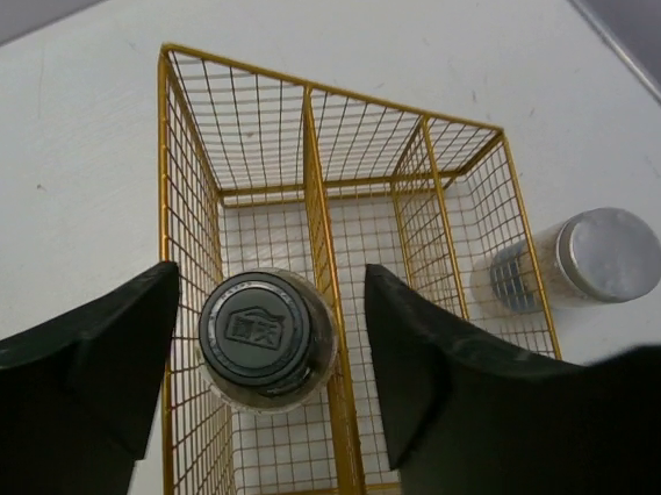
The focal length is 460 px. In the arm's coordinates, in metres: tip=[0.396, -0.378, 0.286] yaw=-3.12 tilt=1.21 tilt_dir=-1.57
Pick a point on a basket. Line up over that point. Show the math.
Basket: pixel (343, 209)
Where the gripper would land: (267, 336)
Offset right in the picture ≈ 0.071 m
Offset up in the picture ≈ 0.117 m
Picture right, in the arm's axes = (cos(yaw), sin(yaw)) = (cos(-3.12), sin(-3.12)) = (-1.000, -0.022)
Picture up, in the arm's axes = (-sin(yaw), cos(yaw)) = (0.022, -1.000)
Move = offset right * picture right + offset up * picture up = 0.071 * (-1.000, -0.022) + 0.117 * (0.022, -1.000) = (-0.068, -0.119) m
Goal = tip + move = (0.396, -0.378) + (-0.068, -0.119) = (0.328, -0.497) m
Distance to move = sqrt((-0.068)^2 + (-0.119)^2) = 0.137 m
Already lined up (within 0.02 m)? 0.137 >= 0.02, so no
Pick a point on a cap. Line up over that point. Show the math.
Cap: pixel (254, 320)
Where the gripper would land: (267, 336)
Offset right in the picture ≈ -0.003 m
Offset up in the picture ≈ -0.018 m, after correcting for the viewing angle (in raw pixels, the point is above the landing spot)
Picture right, in the arm's axes = (cos(yaw), sin(yaw)) = (cos(-3.12), sin(-3.12)) = (-1.000, -0.022)
Picture up, in the arm's axes = (-sin(yaw), cos(yaw)) = (0.022, -1.000)
Move = offset right * picture right + offset up * picture up = -0.003 * (-1.000, -0.022) + (-0.018) * (0.022, -1.000) = (0.003, 0.018) m
Goal = tip + move = (0.396, -0.378) + (0.003, 0.018) = (0.399, -0.360) m
Distance to move = sqrt(0.003^2 + 0.018^2) = 0.018 m
Already lined up (within 0.02 m)? 0.018 < 0.02, so yes
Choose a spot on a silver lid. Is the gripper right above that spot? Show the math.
Silver lid: pixel (611, 256)
Where the gripper would land: (267, 336)
Offset right in the picture ≈ 0.206 m
Offset up in the picture ≈ 0.036 m
Picture right, in the arm's axes = (cos(yaw), sin(yaw)) = (cos(-3.12), sin(-3.12)) = (-1.000, -0.022)
Picture up, in the arm's axes = (-sin(yaw), cos(yaw)) = (0.022, -1.000)
Move = offset right * picture right + offset up * picture up = 0.206 * (-1.000, -0.022) + 0.036 * (0.022, -1.000) = (-0.205, -0.041) m
Goal = tip + move = (0.396, -0.378) + (-0.205, -0.041) = (0.191, -0.419) m
Distance to move = sqrt((-0.205)^2 + (-0.041)^2) = 0.209 m
Lined up (within 0.02 m)? 0.209 >= 0.02, so no
